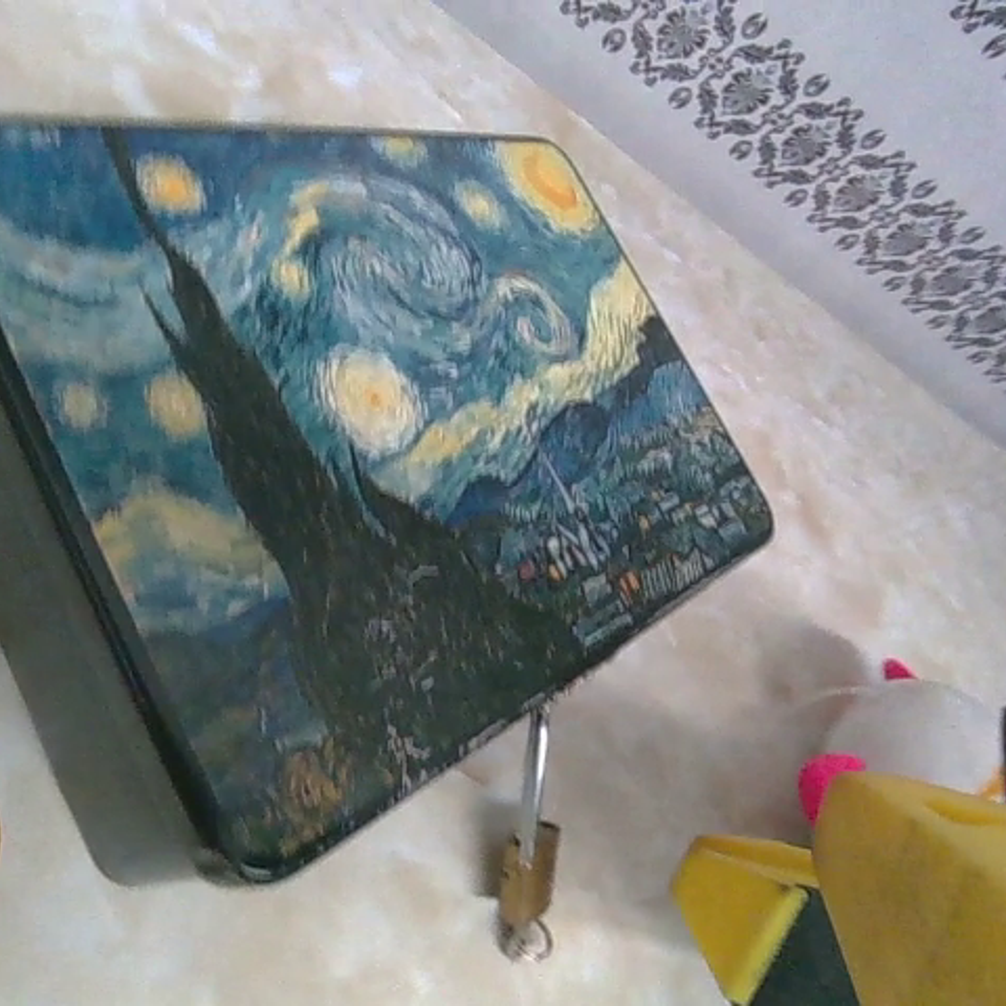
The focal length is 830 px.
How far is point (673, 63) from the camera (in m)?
0.515
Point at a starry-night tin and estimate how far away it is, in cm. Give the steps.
Position in the image: (321, 439)
Opposite edges: (197, 127), (460, 758)
Apparent size = sqrt((460 - 197)^2 + (758 - 127)^2) = 684 px
Real size ≈ 17.6 cm
Depth = focal length * real size / apparent size = 830 * 17.6 / 684 = 21.4 cm
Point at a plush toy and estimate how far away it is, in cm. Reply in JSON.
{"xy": [912, 728], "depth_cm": 35.4}
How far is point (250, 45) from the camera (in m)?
0.380
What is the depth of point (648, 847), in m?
0.324
